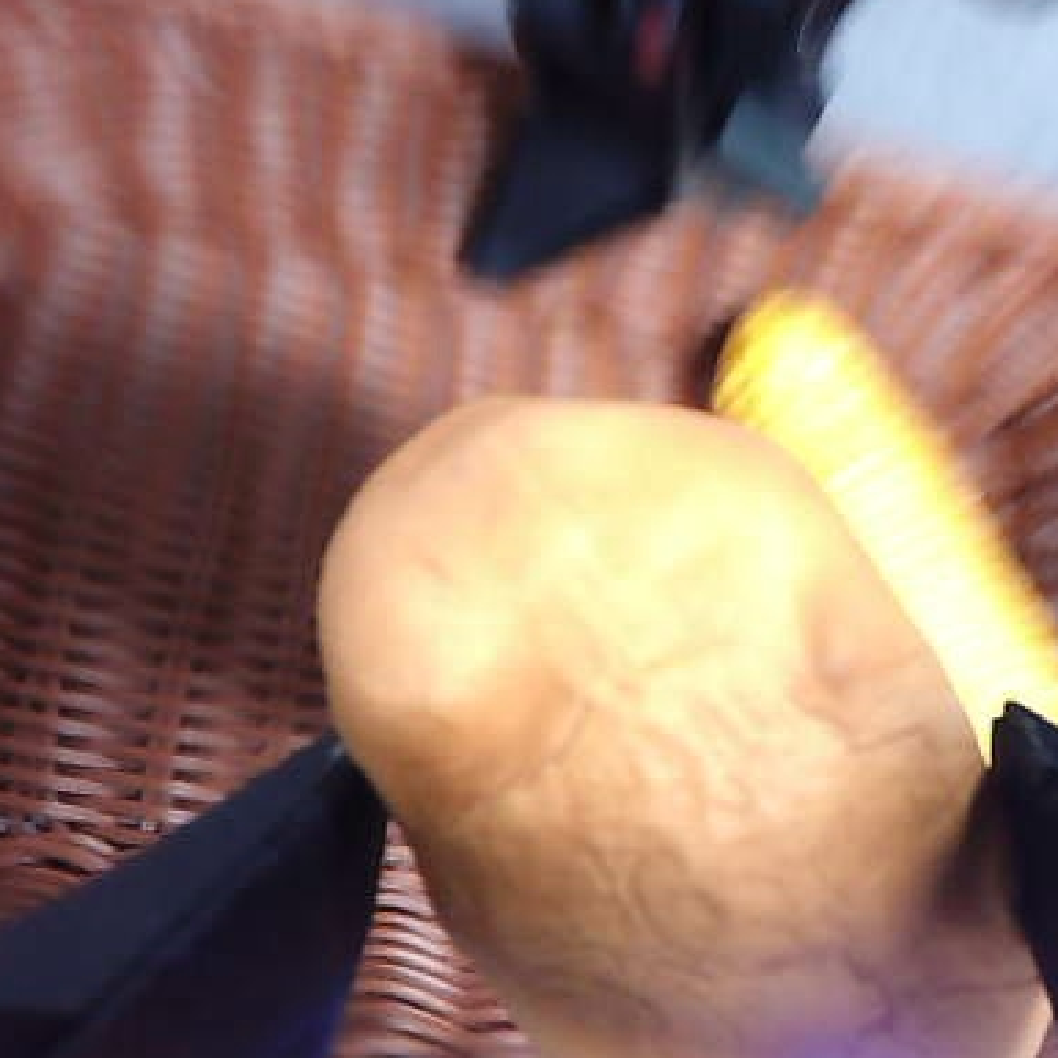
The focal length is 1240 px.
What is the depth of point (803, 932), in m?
0.109
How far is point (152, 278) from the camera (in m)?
0.294
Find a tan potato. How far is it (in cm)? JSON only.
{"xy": [674, 737], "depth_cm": 10.5}
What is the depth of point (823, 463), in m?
0.296
